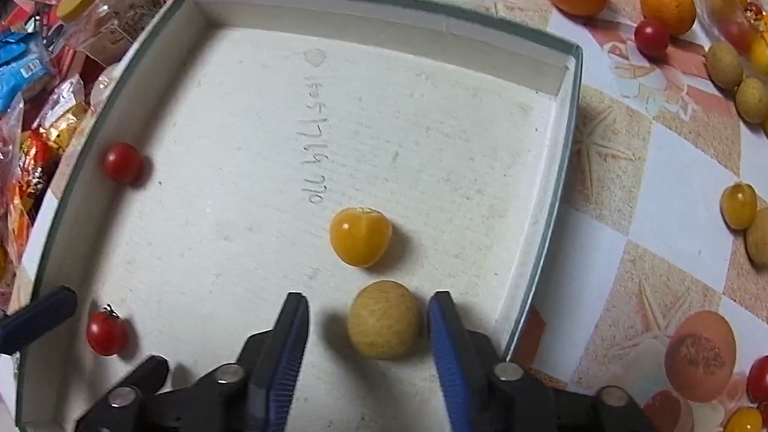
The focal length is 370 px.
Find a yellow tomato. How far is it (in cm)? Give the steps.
Position in the image: (360, 232)
Edges: (329, 232), (388, 241)
Size in pixels = √((388 - 329)² + (241 - 232)²) = 60 px
Real size ≈ 2.1 cm
Distance from the camera = focal length × real size / size in pixels = 370 × 2.1 / 60 = 12.9 cm
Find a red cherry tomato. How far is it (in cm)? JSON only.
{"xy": [107, 335], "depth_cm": 13.6}
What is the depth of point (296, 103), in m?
0.166
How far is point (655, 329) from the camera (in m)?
0.114
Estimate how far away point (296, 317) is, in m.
0.105
